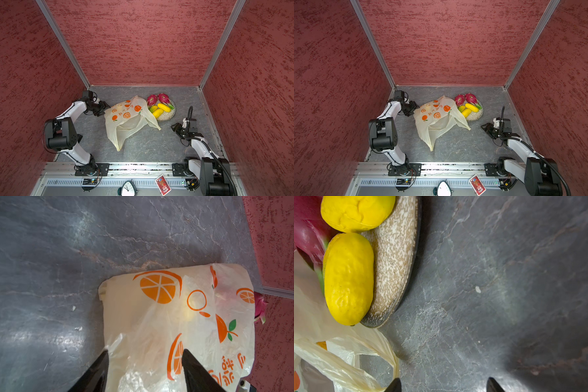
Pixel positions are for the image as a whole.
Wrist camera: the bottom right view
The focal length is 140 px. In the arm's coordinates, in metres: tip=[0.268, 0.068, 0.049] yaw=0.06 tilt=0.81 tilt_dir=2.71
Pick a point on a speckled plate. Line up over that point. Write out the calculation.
Speckled plate: pixel (393, 250)
Going straight down, the gripper lands at: (471, 366)
Gap right in the image ≈ -0.098 m
Gap up in the image ≈ 0.105 m
Image right, in the arm's axes = (cos(yaw), sin(yaw)) = (cos(0.06), sin(0.06)) = (0.998, 0.060)
Image up, in the arm's axes = (-sin(yaw), cos(yaw)) = (-0.060, 0.998)
Move = gap right × image right + gap up × image up = -0.098 × (0.998, 0.060) + 0.105 × (-0.060, 0.998) = (-0.104, 0.099) m
Target = tip + move = (0.268, 0.068) + (-0.104, 0.099) = (0.164, 0.167) m
Distance to move = √((-0.104)² + 0.099²) = 0.144 m
Lined up already (within 0.02 m)? 0.144 ≥ 0.02, so no
